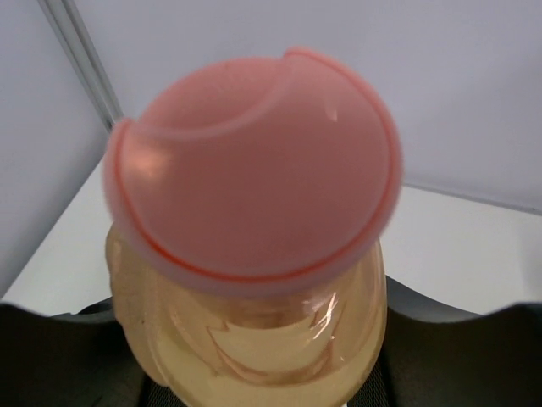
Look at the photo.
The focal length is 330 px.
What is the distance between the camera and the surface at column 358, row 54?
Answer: I'd estimate 42.7 cm.
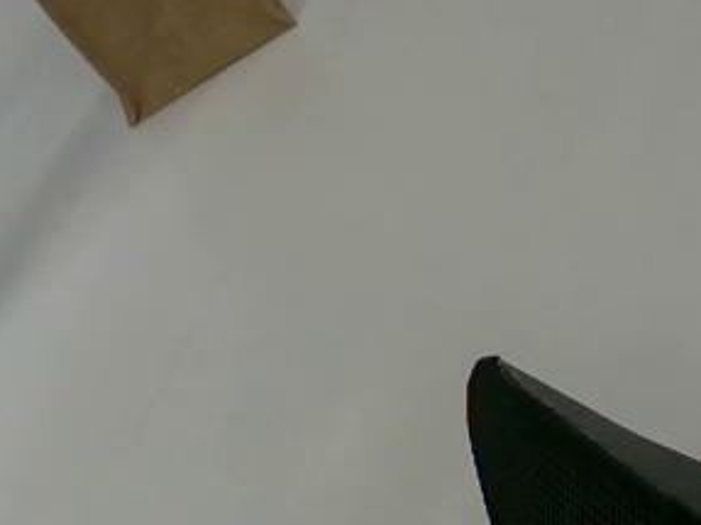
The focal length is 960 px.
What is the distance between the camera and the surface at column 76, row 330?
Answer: I'd estimate 58.0 cm.
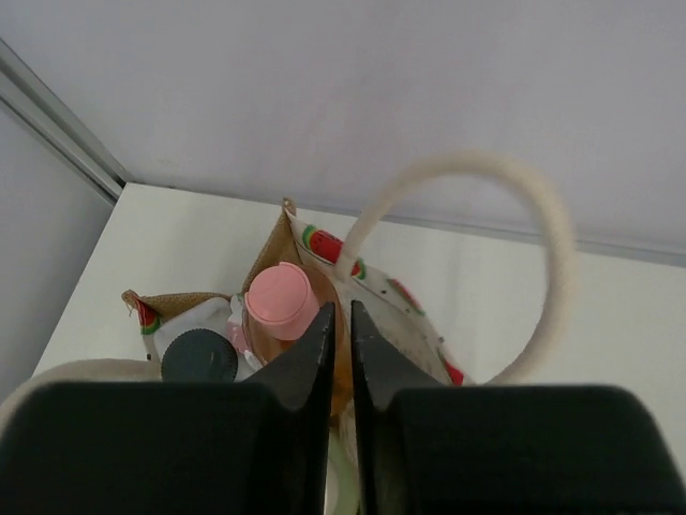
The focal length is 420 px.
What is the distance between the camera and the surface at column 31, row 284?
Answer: I'd estimate 40.1 cm.
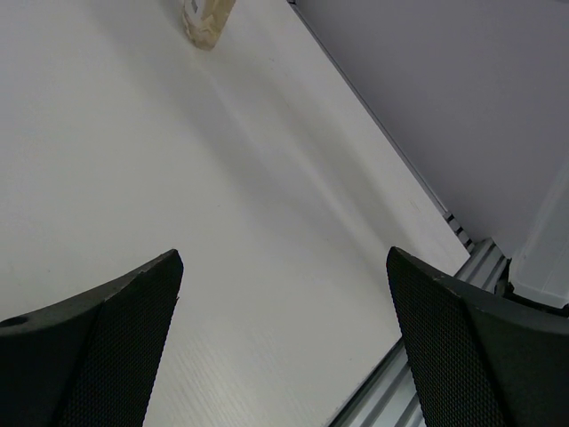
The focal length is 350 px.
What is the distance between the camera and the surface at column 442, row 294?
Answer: I'd estimate 9.6 cm.
